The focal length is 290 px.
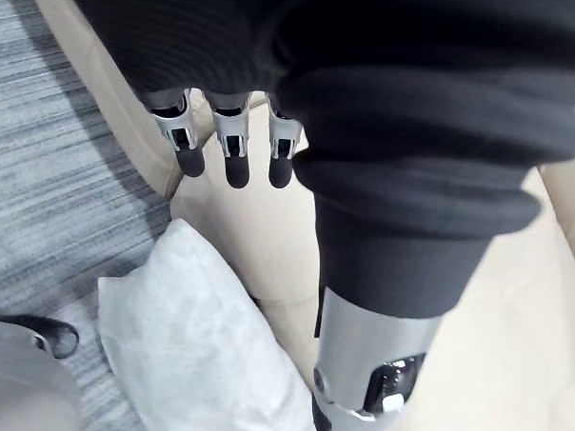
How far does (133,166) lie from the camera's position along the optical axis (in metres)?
0.562

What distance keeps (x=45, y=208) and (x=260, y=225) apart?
0.436 metres

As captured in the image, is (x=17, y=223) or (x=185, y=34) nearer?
(x=185, y=34)

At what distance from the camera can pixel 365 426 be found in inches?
3.03

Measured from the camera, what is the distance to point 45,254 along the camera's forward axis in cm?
48.5

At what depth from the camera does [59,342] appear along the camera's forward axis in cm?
46.9

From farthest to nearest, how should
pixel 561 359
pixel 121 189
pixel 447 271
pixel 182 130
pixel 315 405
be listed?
pixel 121 189 > pixel 561 359 > pixel 182 130 > pixel 315 405 > pixel 447 271

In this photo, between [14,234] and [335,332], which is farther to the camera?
[14,234]

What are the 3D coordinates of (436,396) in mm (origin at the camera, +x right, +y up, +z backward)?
(152, -184, -286)

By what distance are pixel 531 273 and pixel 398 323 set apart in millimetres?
480

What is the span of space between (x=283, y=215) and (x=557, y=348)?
461 mm

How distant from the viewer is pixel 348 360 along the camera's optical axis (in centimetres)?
7.1

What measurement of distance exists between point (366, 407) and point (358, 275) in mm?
40

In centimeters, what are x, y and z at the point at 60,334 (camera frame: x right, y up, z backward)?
(-37.1, -19.5, -47.3)

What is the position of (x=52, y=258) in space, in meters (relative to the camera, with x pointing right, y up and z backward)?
(-0.393, -0.072, -0.489)

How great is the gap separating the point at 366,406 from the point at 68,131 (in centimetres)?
64.6

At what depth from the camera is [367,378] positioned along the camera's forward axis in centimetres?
7.0

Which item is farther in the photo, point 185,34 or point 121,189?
point 121,189

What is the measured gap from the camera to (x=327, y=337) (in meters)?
0.074

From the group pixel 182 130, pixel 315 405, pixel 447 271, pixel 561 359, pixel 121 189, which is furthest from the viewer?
pixel 121 189

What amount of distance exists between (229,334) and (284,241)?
0.099 m

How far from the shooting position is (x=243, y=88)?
0.077 metres

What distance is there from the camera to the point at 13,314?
45.2 cm
